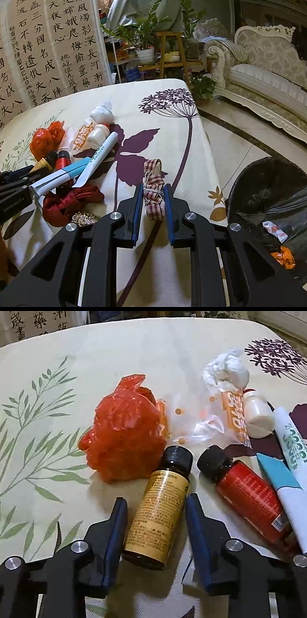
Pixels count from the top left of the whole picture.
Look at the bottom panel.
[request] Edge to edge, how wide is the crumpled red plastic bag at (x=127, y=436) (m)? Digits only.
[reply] 0.045
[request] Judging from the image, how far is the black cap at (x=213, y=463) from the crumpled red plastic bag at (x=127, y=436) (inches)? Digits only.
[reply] 2.1
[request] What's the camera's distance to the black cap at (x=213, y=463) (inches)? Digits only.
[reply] 5.1
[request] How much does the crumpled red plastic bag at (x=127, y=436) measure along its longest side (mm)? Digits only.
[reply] 67
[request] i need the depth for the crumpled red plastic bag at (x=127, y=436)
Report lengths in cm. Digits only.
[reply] 11.5
